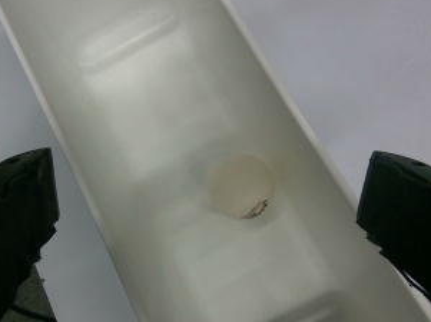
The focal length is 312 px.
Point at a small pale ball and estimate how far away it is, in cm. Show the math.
Pixel: (241, 187)
Edge pixels: (209, 187), (274, 187)
Size in the image = 274 - 209 = 65 px
Real size ≈ 4.3 cm
Distance from the camera = focal length * real size / size in the image = 312 * 4.3 / 65 = 20.6 cm
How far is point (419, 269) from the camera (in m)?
0.071
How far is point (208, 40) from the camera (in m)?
0.232
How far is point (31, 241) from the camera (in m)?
0.076
